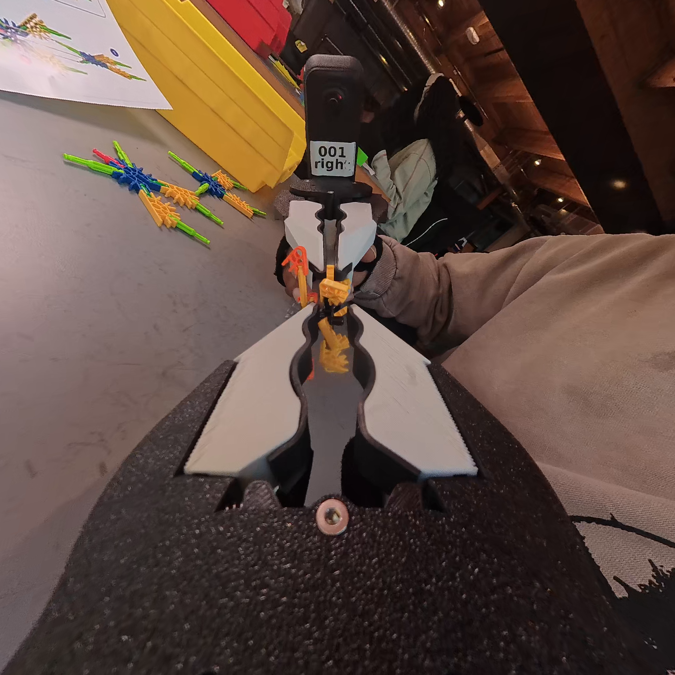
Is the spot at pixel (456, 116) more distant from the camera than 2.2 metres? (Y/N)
N
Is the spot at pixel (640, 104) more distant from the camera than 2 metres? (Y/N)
Y
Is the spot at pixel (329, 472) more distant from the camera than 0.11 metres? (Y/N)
Y
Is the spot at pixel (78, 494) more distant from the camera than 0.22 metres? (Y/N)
N
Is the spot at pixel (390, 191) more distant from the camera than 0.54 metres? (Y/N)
Y
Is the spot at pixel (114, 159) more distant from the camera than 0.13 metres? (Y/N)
Y
